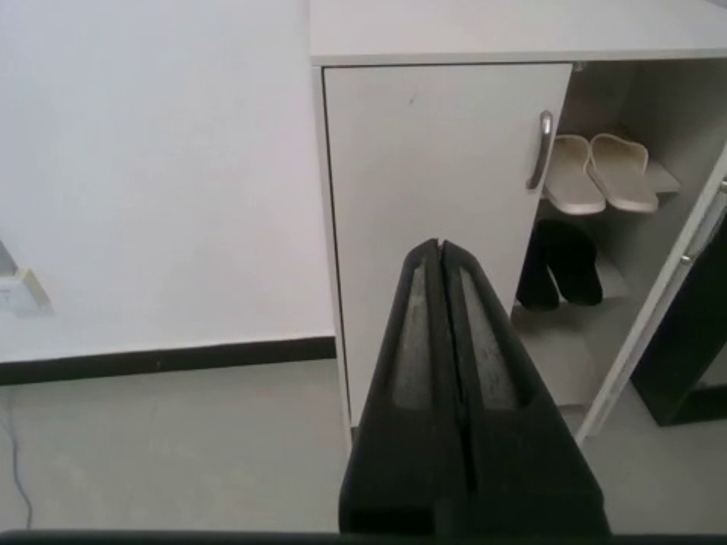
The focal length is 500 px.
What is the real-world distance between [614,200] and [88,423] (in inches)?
41.44

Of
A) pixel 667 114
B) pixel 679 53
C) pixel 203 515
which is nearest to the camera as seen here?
pixel 679 53

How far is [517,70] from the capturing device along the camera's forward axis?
1.513 feet

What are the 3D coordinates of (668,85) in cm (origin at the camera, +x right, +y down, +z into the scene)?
(44.1, -27.1, 68.6)

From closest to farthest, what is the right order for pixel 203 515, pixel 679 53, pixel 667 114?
1. pixel 679 53
2. pixel 667 114
3. pixel 203 515

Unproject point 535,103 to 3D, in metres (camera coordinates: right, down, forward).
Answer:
(0.172, -0.169, 0.487)

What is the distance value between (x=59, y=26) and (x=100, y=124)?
5.22 inches

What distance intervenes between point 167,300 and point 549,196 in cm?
73.1

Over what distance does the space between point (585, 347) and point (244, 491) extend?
724 millimetres

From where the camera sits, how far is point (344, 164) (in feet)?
1.634

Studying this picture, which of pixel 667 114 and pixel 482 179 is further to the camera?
pixel 667 114

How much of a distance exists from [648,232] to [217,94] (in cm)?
68.9

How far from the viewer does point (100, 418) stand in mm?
1047

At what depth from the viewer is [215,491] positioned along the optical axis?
0.944 metres

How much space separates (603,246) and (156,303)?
0.857 metres

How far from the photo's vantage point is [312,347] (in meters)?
1.116

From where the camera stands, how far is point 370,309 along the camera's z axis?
647 millimetres

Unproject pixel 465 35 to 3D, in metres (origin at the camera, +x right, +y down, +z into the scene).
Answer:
(0.098, -0.226, 0.469)

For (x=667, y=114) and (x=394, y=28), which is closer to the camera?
(x=394, y=28)

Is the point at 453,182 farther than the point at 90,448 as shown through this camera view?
No

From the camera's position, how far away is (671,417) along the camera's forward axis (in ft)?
3.093

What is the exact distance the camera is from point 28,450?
3.313 feet

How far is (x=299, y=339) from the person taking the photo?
1097 millimetres
